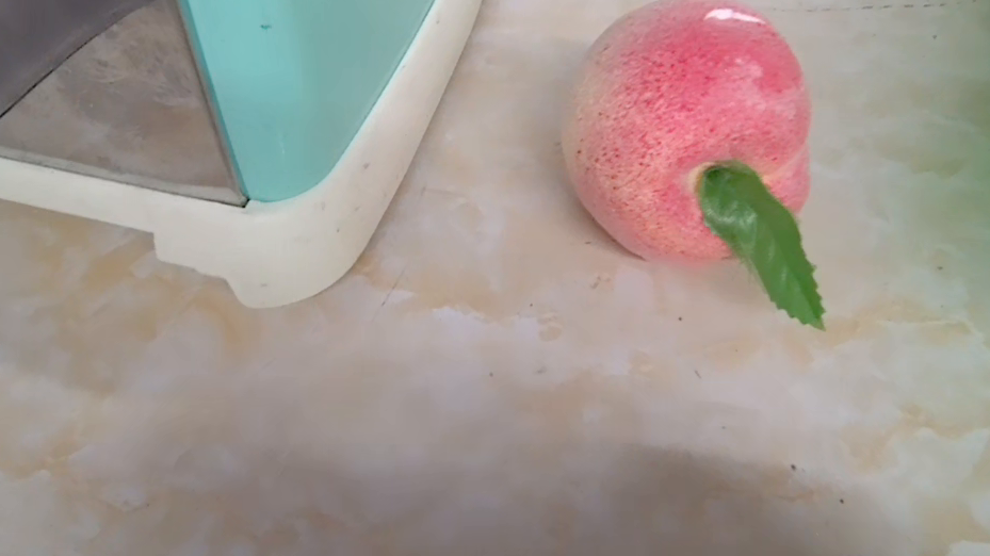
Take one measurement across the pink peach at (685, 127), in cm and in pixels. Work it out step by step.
Physical size ≈ 6.4 cm
Edges: (564, 127), (808, 127)
Size in pixels = 808 − 564 = 244 px
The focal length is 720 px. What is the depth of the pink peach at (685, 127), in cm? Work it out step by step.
Depth = focal length × physical size / size in pixels = 720 × 6.4 / 244 = 18.9 cm
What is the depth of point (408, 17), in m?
0.232
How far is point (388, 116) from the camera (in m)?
0.221
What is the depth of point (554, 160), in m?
0.252
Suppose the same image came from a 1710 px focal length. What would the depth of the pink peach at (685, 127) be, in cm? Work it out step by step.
Depth = focal length × physical size / size in pixels = 1710 × 6.4 / 244 = 44.9 cm
